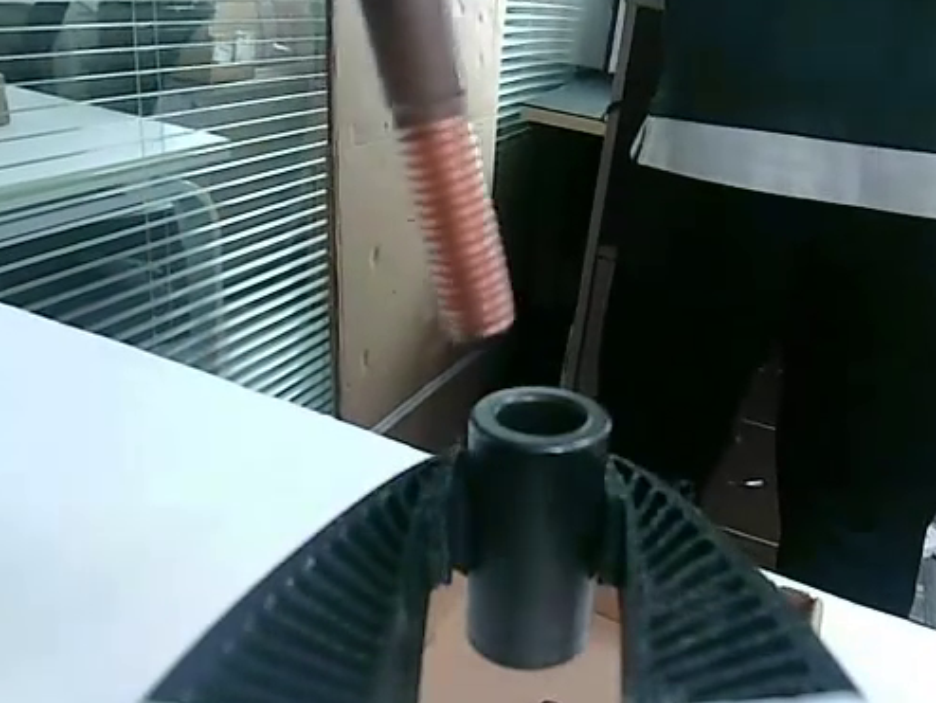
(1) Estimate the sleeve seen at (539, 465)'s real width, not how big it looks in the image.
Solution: ~2.2 cm
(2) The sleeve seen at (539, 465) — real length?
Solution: ~4.7 cm
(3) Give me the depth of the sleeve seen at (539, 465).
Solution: ~12.7 cm
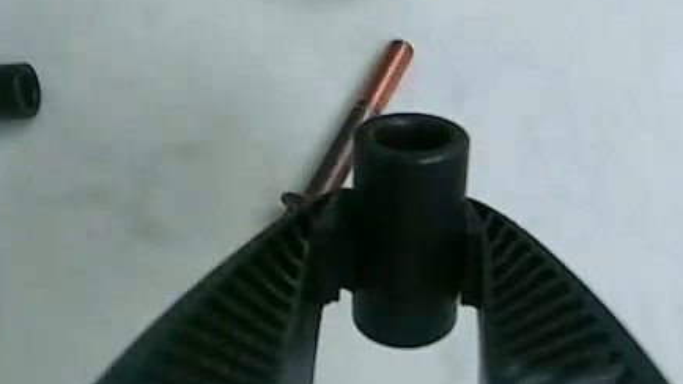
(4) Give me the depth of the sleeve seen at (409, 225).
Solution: ~12.2 cm
